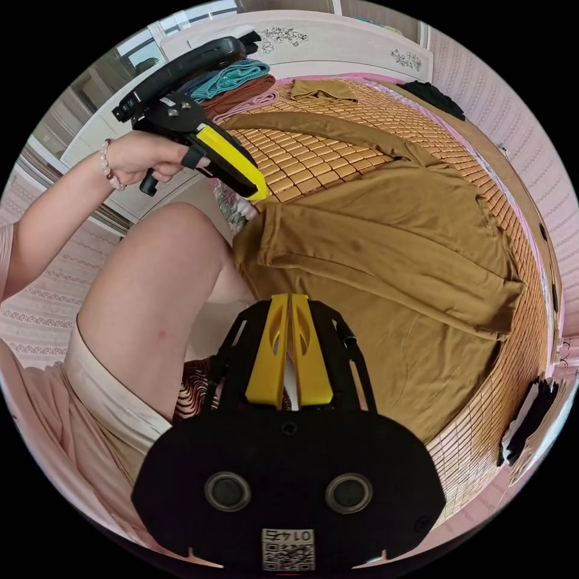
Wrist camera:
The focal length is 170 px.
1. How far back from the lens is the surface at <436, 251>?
211 mm
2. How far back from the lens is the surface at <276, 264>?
232 mm
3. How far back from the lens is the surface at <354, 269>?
218 mm
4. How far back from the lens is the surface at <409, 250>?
215 mm
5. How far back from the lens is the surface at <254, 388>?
61 mm
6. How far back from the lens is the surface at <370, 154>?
255 mm
